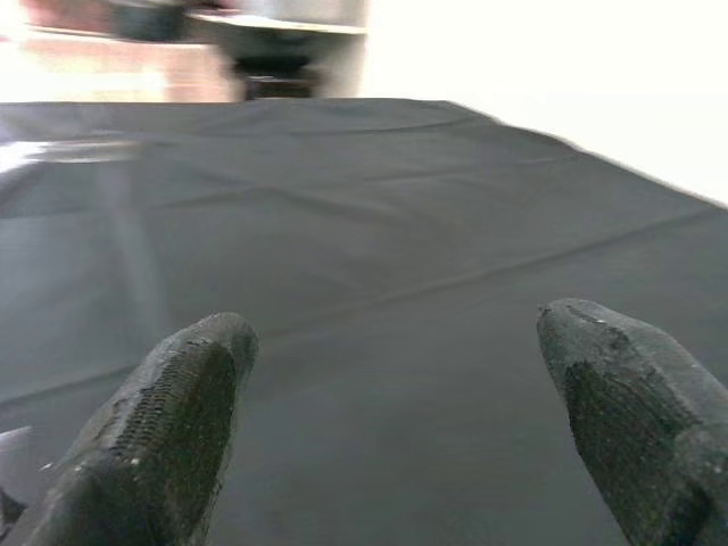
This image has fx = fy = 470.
- Tell me the distance between the camera and pixel x=667, y=511. Answer in a sentence.
- The depth of pixel x=667, y=511 is 62 millimeters.
- distance pixel x=166, y=289 and pixel x=658, y=377
Answer in a sentence.
- The real-world distance between pixel x=166, y=289 and pixel x=658, y=377 is approximately 287 millimeters.
- What's the camera's distance to pixel x=18, y=226? Answer in a sentence.
- Measured from the camera, pixel x=18, y=226 is 341 millimeters away.
- Out of pixel x=8, y=238 and pixel x=181, y=488, which one is the farther away? Answer in a sentence.
- For pixel x=8, y=238 versus pixel x=181, y=488, the deeper object is pixel x=8, y=238.
- Which one's nearer, pixel x=166, y=289 or pixel x=69, y=217? Answer in a sentence.
- Comparing pixel x=166, y=289 and pixel x=69, y=217, the smaller distance from the camera belongs to pixel x=166, y=289.
